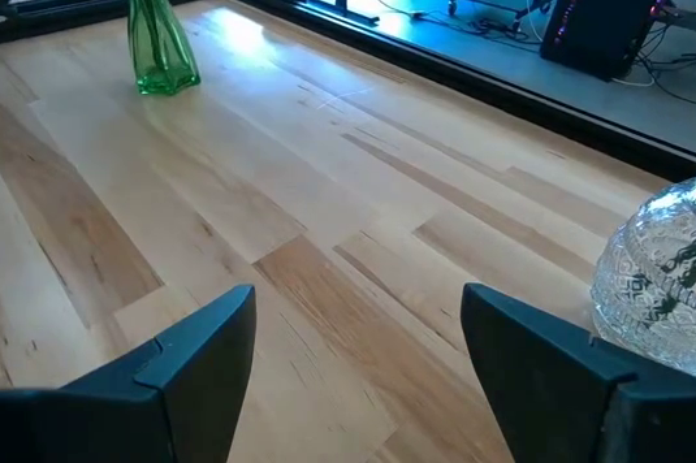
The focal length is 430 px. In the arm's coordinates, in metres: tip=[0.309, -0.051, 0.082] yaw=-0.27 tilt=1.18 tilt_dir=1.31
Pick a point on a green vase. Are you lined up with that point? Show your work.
Green vase: pixel (165, 66)
Spot straight below the gripper: (355, 448)
Error right in the picture ≈ -0.163 m
Error up in the picture ≈ 0.328 m
Picture right, in the arm's axes = (cos(yaw), sin(yaw)) = (cos(-0.27), sin(-0.27)) = (0.964, -0.267)
Picture up, in the arm's axes = (-sin(yaw), cos(yaw)) = (0.267, 0.964)
Move = error right * picture right + error up * picture up = -0.163 * (0.964, -0.267) + 0.328 * (0.267, 0.964) = (-0.070, 0.360) m
Target = tip + move = (0.309, -0.051) + (-0.070, 0.360) = (0.239, 0.309) m
Distance to move = sqrt((-0.070)^2 + 0.360^2) = 0.367 m
Lined up (within 0.02 m)? 0.367 >= 0.02, so no
